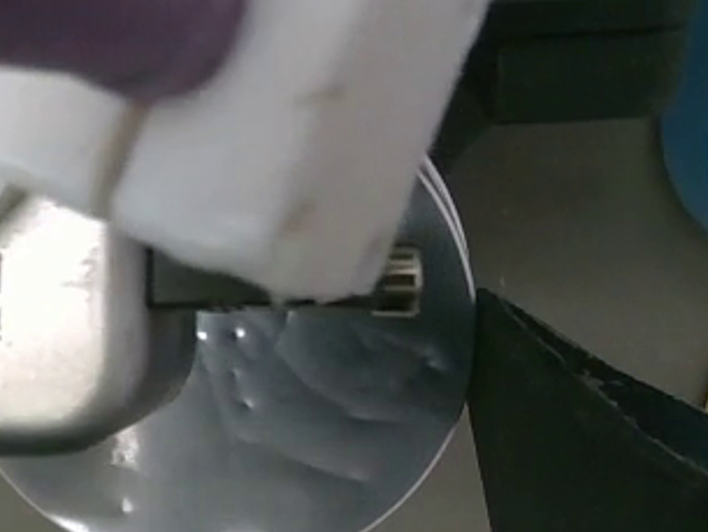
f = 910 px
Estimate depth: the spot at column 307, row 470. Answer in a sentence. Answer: Measured from the camera, the spot at column 307, row 470 is 150mm away.
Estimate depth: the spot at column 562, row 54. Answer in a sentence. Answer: Measured from the camera, the spot at column 562, row 54 is 108mm away.
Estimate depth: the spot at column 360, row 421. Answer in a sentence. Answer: Measured from the camera, the spot at column 360, row 421 is 148mm away.
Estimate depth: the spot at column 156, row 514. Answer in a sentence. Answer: Measured from the camera, the spot at column 156, row 514 is 148mm away.
